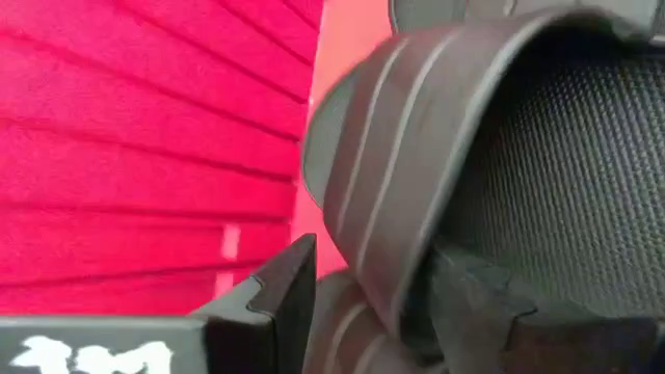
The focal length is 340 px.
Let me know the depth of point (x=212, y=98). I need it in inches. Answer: I'd estimate 7.9 inches.
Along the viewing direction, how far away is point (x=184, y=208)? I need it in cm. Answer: 19.2 centimeters, roughly.
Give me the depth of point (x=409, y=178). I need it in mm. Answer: Looks like 98 millimeters.
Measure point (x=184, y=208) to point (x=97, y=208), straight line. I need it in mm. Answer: About 45 millimeters, straight-line.
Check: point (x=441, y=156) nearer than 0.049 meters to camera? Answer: nope
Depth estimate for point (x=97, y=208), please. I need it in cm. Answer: Roughly 15.3 centimeters.
